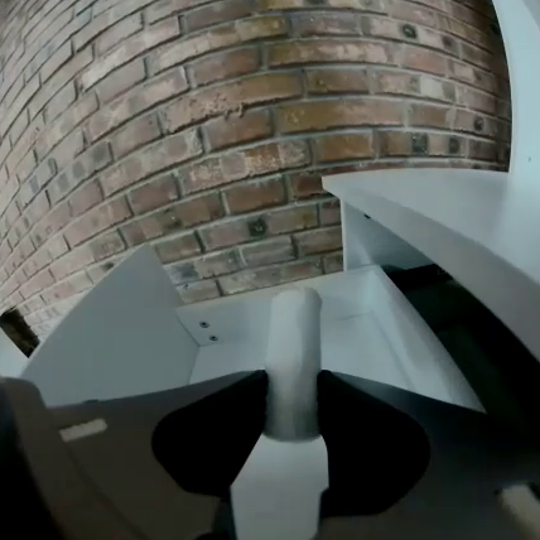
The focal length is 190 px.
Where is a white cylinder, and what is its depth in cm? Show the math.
Position in the image: (295, 345)
Endpoints: (265, 363), (320, 364)
Apparent size = √((320 - 265)² + (364 - 363)²) = 55 px
Real size ≈ 3.0 cm
Distance from the camera = focal length × real size / apparent size = 190 × 3.0 / 55 = 10.4 cm
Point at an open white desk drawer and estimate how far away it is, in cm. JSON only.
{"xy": [385, 337], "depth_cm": 23.4}
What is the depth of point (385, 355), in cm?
22.4
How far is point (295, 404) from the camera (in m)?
0.095
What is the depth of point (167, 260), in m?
0.372
